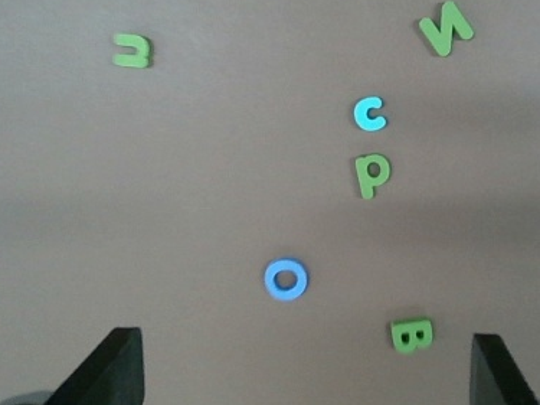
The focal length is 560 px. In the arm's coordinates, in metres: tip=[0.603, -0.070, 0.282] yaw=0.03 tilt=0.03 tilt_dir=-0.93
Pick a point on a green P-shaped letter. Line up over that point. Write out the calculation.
Green P-shaped letter: at (372, 167)
Where the gripper would land: (324, 190)
Offset right in the picture ≈ 0.038 m
Offset up in the picture ≈ 0.017 m
Picture right, in the arm's axes = (cos(yaw), sin(yaw)) = (cos(0.03), sin(0.03)) = (1.000, 0.030)
Picture up, in the arm's axes = (-sin(yaw), cos(yaw)) = (-0.030, 1.000)
Move = offset right × picture right + offset up × picture up = 0.038 × (1.000, 0.030) + 0.017 × (-0.030, 1.000) = (0.037, 0.018) m
Goal = tip + move = (0.603, -0.070) + (0.037, 0.018) = (0.640, -0.052) m
Length of the move = √(0.037² + 0.018²) = 0.041 m
Lined up already (within 0.02 m)? 0.041 ≥ 0.02, so no
